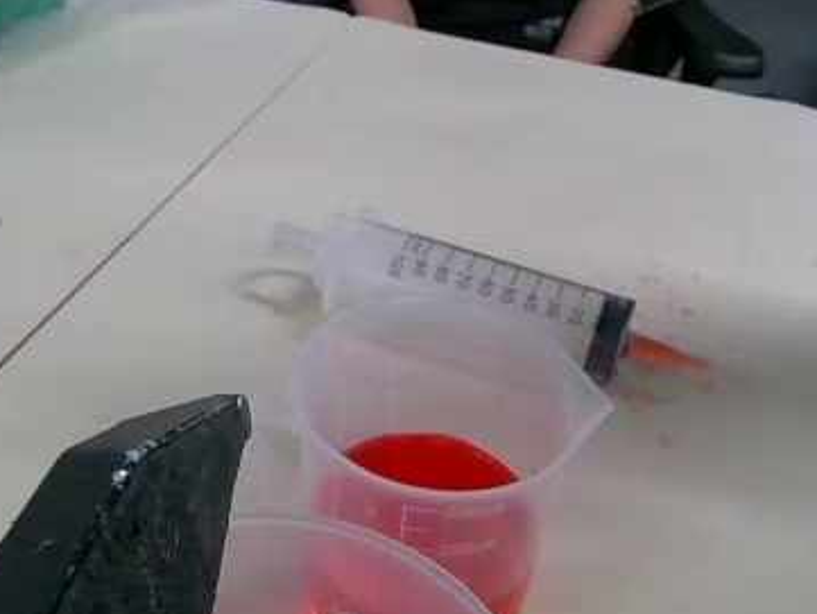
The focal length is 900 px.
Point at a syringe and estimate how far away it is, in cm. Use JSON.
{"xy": [365, 257], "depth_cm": 36.1}
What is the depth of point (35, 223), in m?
0.385
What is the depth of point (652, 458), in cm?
32.8
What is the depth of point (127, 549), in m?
0.069
